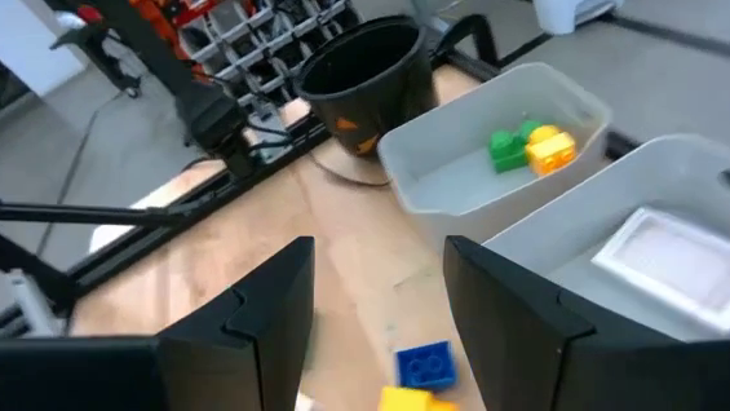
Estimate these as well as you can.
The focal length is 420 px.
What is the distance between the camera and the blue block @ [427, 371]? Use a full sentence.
The depth at the blue block @ [427, 371] is 34.0 cm.

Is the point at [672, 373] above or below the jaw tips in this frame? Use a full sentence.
In the frame, the point at [672, 373] is below the jaw tips.

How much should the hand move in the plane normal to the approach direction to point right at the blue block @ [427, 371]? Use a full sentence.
To center the blue block @ [427, 371] on the tool axis, the gripper moves 6.2 cm right and 20.9 cm down.

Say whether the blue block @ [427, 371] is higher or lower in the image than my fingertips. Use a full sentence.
The blue block @ [427, 371] is lower in the image.

